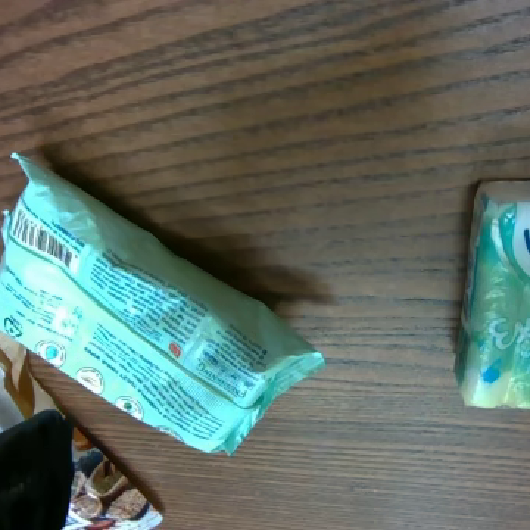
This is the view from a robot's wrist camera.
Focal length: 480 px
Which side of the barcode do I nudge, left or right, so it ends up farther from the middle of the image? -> Right
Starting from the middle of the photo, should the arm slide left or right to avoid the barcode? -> Right
